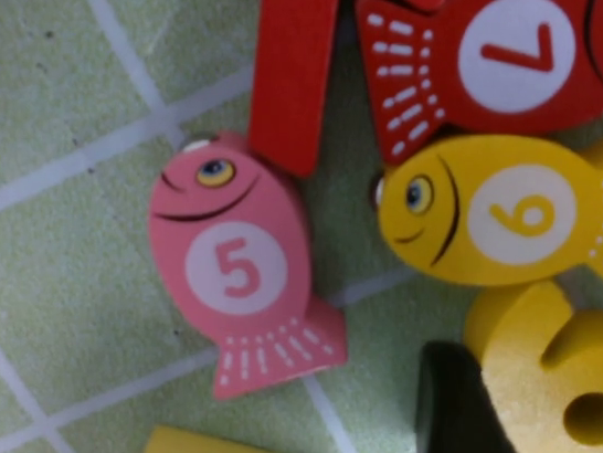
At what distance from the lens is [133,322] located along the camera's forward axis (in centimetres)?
11.1

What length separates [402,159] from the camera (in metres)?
0.089

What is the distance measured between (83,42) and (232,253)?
0.122 feet

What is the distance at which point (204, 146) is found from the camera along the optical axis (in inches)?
3.49

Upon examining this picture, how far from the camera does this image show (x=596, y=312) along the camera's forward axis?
10.8 centimetres

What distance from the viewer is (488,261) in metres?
0.093

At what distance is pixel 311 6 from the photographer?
81 millimetres

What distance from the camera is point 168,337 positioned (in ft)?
0.366

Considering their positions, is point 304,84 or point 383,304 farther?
point 383,304

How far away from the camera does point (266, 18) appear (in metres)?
0.082

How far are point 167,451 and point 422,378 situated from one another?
0.145ft

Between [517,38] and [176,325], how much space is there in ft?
0.222

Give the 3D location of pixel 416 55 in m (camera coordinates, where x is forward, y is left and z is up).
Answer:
(0.084, -0.014, 0.021)

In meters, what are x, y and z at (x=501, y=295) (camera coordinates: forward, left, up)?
(0.103, -0.031, -0.011)

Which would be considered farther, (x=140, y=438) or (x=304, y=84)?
(x=140, y=438)

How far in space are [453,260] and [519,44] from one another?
30 mm
